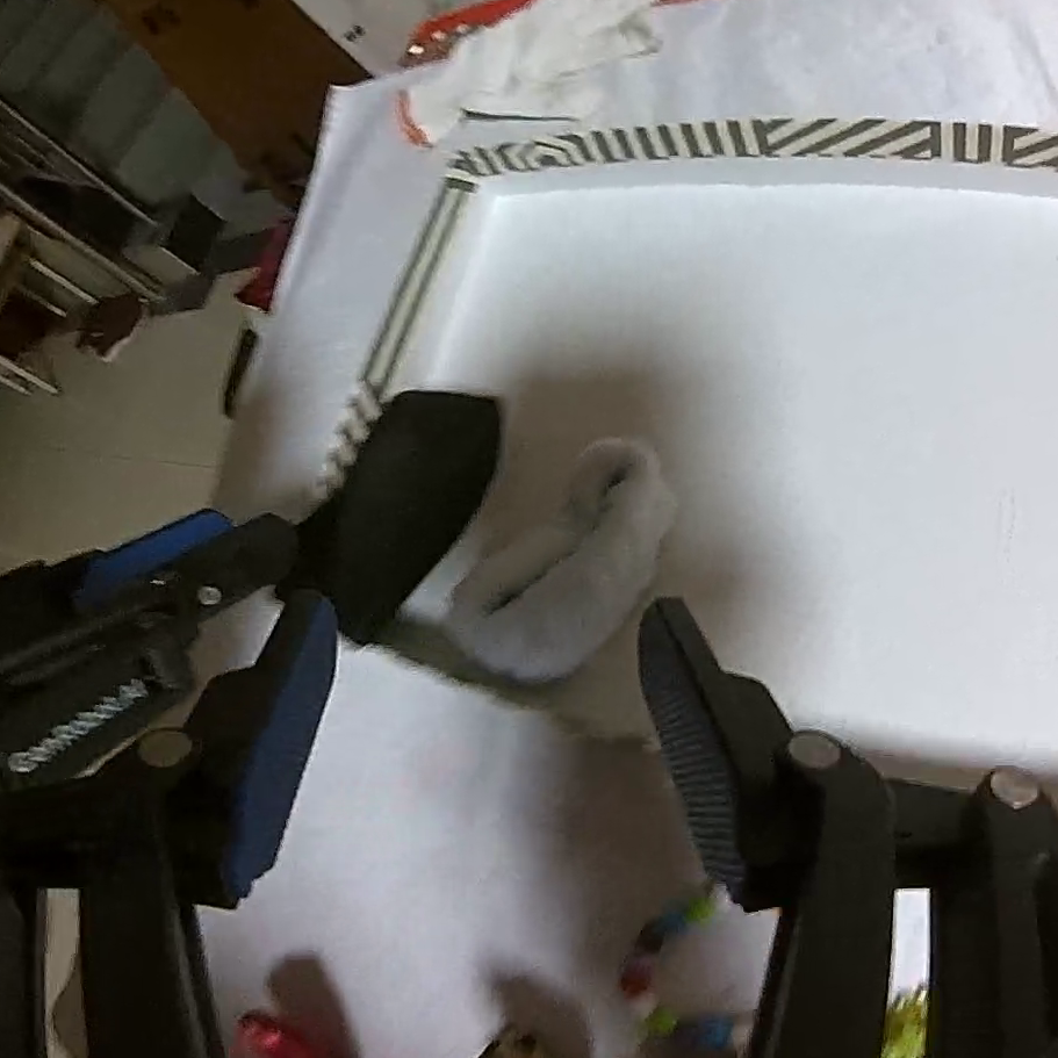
I want to know how far the white work glove at (x=522, y=66) is from the white fluffy scrunchie at (x=541, y=601). (in centimetres)
32.0 centimetres.

Estimate the camera's range to the white fluffy scrunchie at (x=541, y=601). (in centimetres)
20.2 centimetres.

How much length does the white fluffy scrunchie at (x=541, y=601) have in centimetres?
8.0 centimetres.

Tell me the distance from the camera to the white work glove at (x=522, y=66). (in centimetres)
38.3 centimetres.

What's the camera's distance to the striped tray at (x=934, y=375) in centimetres?
20.8 centimetres.

